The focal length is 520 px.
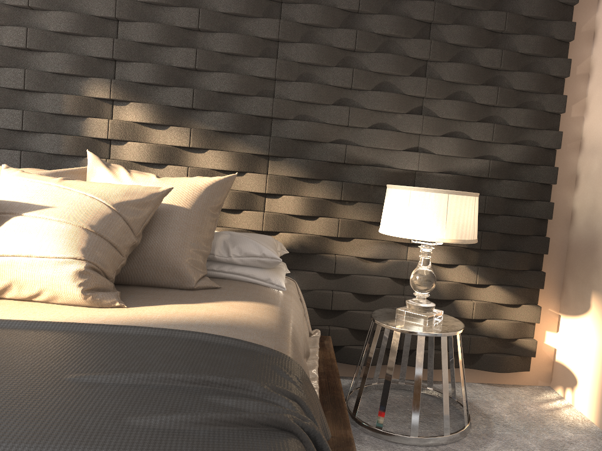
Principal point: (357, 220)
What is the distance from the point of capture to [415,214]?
2240 mm

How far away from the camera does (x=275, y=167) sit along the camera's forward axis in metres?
2.74

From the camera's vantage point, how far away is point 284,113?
8.84ft

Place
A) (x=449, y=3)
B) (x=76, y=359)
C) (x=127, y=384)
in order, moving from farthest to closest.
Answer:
1. (x=449, y=3)
2. (x=76, y=359)
3. (x=127, y=384)

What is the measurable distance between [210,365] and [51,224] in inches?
32.3

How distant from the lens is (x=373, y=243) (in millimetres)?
2797

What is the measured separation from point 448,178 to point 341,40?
0.92 m

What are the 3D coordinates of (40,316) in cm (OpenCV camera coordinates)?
(-93, 28, 151)

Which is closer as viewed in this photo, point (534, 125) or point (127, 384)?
point (127, 384)

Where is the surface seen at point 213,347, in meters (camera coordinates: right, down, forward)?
(-0.38, 0.34, 1.36)

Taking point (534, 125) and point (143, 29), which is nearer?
point (143, 29)

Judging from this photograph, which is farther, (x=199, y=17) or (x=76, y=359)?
(x=199, y=17)

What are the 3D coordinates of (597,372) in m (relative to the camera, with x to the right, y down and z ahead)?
(1.22, 0.78, 2.64)

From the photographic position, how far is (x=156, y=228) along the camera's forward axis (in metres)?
1.98

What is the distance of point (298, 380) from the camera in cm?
135

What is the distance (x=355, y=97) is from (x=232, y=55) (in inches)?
26.3

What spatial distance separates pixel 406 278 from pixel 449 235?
2.21ft

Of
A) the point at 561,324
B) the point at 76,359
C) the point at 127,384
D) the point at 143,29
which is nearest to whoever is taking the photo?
the point at 127,384

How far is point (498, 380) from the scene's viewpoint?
3052mm

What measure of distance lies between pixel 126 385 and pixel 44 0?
2270 millimetres

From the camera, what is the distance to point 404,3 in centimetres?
275

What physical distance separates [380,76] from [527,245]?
4.10 feet

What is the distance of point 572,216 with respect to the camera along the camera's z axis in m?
3.01
